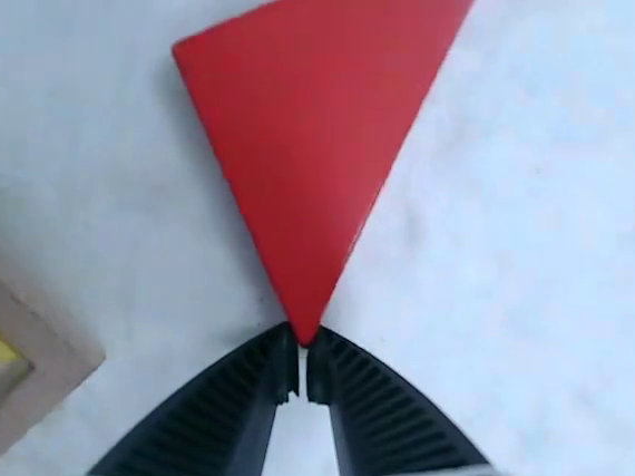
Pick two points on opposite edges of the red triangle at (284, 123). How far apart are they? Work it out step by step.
Physical span: about 4.6 cm
Edges: (181, 74), (388, 172)
Apparent span = sqrt((388 - 181)^2 + (172 - 74)^2) = 229 px
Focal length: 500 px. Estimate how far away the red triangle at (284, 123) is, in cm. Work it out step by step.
Distance from the camera = focal length * physical span / apparent span = 500 * 4.6 / 229 = 10.0 cm
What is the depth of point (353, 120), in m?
0.103
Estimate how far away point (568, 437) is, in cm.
13.1
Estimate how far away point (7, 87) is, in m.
0.109
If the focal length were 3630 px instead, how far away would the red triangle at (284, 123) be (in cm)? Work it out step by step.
Distance from the camera = focal length * physical span / apparent span = 3630 * 4.6 / 229 = 72.9 cm
